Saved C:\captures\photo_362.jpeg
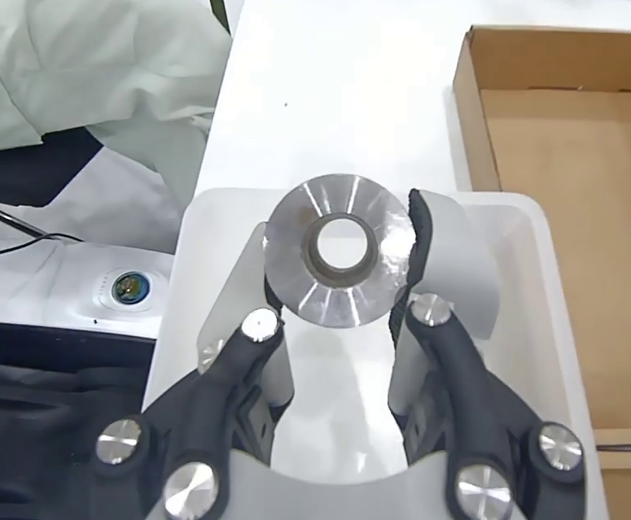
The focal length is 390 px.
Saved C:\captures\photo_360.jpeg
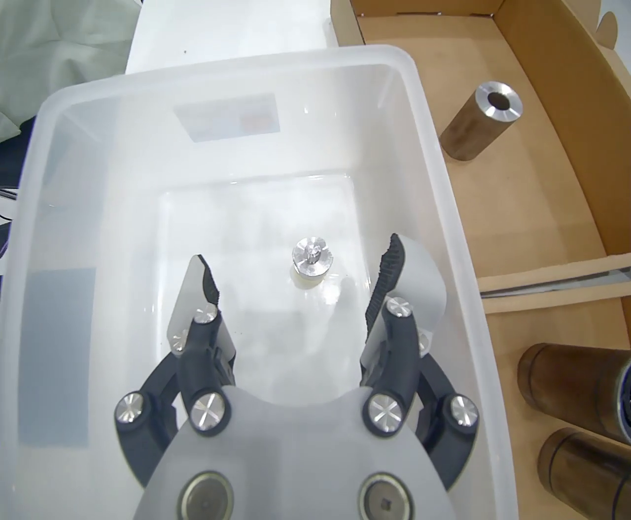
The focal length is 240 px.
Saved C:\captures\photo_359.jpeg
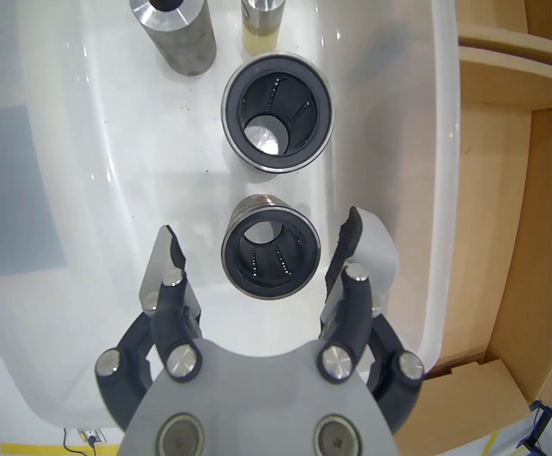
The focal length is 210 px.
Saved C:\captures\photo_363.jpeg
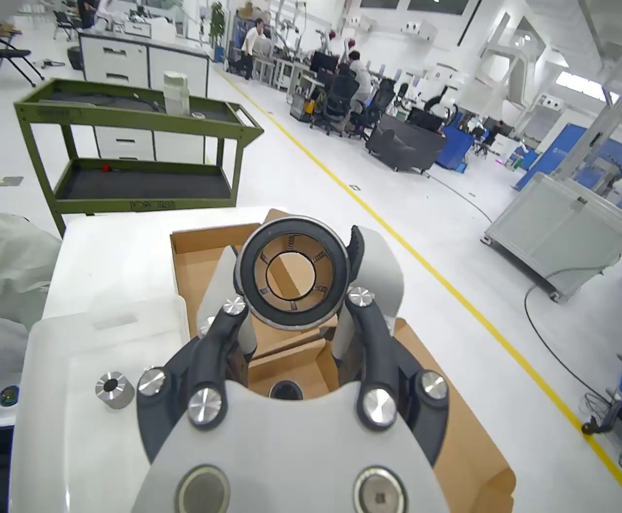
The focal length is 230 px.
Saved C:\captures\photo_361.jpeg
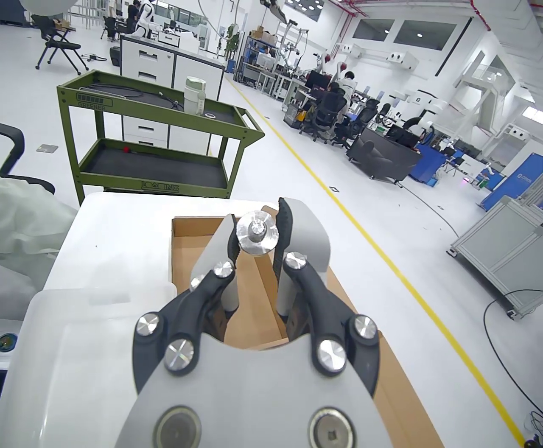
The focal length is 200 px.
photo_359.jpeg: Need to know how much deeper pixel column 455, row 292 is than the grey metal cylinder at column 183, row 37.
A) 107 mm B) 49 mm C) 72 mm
A
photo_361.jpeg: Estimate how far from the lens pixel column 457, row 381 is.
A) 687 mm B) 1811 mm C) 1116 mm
C
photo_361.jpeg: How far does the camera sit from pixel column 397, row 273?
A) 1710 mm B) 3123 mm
A
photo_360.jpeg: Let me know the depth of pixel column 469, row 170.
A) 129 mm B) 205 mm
B
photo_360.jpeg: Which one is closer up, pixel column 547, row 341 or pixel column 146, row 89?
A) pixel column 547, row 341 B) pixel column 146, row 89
B
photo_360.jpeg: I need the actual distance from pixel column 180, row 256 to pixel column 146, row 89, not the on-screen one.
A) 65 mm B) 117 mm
B
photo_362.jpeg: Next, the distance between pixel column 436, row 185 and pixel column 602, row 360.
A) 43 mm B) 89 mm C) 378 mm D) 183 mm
D
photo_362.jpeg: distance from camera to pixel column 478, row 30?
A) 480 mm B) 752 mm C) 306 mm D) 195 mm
C
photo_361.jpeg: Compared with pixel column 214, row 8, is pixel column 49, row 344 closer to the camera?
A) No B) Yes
B
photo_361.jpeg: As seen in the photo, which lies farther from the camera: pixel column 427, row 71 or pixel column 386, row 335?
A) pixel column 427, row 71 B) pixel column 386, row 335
A
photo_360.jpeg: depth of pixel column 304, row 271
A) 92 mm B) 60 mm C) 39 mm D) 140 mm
D
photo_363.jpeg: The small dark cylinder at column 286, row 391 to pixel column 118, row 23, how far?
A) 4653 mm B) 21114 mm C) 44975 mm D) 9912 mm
A
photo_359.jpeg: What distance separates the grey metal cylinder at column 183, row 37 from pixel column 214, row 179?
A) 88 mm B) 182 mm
A
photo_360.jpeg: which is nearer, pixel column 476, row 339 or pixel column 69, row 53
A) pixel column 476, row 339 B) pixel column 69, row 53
A
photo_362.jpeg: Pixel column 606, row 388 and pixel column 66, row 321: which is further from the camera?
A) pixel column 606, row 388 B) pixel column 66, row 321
B
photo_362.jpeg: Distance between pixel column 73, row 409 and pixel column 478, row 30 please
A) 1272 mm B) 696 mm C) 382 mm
B
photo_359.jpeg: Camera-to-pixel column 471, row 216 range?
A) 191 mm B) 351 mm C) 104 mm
A
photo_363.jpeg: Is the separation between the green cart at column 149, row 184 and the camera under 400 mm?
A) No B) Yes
A
